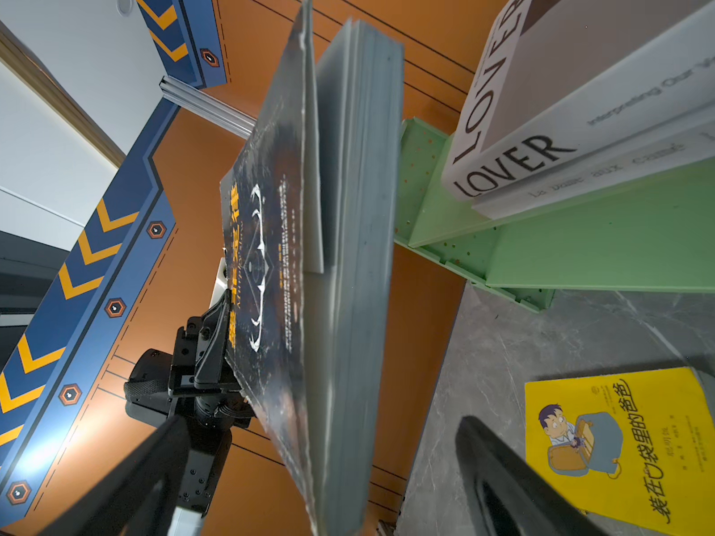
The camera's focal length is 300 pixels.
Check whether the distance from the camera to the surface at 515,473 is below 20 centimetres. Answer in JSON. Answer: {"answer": true}
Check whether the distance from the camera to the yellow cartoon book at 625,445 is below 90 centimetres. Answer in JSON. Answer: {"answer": true}
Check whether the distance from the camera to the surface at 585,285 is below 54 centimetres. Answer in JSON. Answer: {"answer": true}
